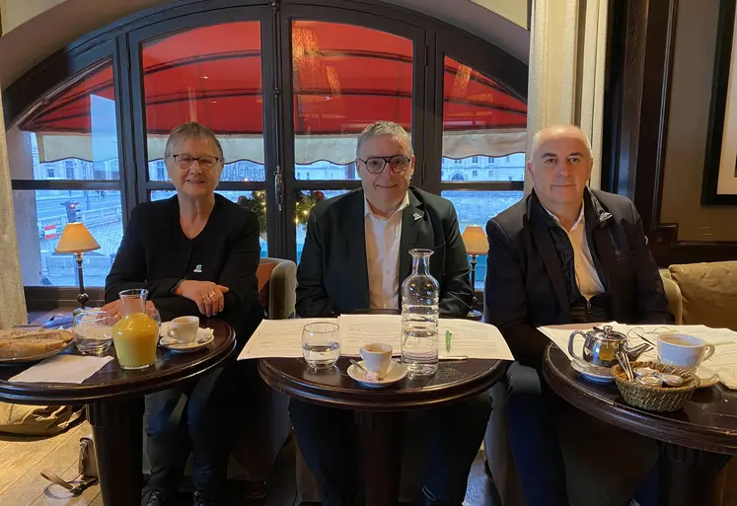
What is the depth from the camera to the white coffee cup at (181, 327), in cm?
146.5
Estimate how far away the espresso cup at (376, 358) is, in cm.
116.7
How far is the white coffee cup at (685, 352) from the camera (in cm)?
117.0
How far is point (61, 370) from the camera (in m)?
1.296
